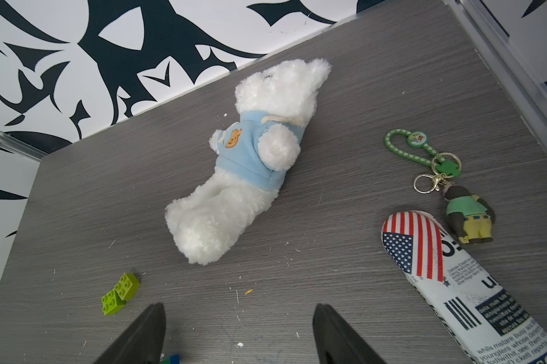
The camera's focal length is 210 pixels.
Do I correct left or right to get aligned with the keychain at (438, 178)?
right
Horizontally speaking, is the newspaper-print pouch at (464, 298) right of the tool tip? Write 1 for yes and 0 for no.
1
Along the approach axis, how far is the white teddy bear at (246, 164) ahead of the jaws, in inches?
8.1 in
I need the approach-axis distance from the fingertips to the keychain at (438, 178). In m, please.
0.183 m
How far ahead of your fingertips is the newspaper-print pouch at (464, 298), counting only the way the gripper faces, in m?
0.078 m
